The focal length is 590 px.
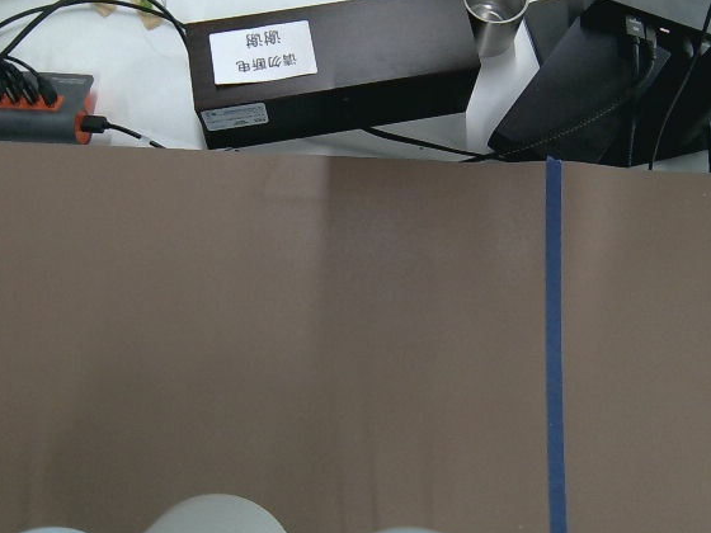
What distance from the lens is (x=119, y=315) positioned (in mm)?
373

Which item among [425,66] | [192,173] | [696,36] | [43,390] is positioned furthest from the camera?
[696,36]

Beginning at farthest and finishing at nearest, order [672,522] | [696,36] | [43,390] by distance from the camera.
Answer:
[696,36], [43,390], [672,522]

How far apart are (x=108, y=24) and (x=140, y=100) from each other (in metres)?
0.090

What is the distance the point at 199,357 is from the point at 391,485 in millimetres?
141

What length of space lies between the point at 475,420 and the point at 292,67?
0.981 feet

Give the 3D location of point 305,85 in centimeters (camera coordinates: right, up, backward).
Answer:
(-3.9, 14.1, -46.1)

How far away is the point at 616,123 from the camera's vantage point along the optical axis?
1.578ft

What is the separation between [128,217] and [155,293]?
5.7 cm

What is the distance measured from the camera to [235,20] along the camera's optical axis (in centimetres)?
47.7

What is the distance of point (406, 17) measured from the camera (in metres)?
0.478

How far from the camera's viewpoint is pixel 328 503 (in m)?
0.342

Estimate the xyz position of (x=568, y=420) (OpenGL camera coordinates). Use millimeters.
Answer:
(129, -94, -355)

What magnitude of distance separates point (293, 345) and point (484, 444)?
13.1 cm

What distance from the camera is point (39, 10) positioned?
55.3 centimetres

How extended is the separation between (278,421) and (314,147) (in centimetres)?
25.9

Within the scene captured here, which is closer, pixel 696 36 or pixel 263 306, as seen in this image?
pixel 263 306

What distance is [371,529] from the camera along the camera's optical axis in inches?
13.29

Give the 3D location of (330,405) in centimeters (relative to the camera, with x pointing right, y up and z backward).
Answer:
(-1.5, -8.5, -35.7)

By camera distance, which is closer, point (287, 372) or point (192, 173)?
point (287, 372)

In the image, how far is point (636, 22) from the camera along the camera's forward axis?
49.4 centimetres

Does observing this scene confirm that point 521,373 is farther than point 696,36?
No

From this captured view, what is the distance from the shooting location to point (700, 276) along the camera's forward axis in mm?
379
